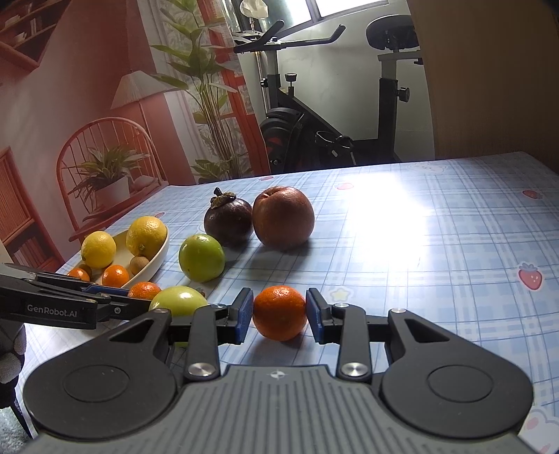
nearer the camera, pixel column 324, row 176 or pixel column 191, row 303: pixel column 191, row 303
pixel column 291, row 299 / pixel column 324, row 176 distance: 0.313 m
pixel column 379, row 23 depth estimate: 0.531 m
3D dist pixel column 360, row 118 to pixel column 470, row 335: 1.287 m
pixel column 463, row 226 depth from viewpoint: 0.207 m
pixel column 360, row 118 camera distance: 1.196 m
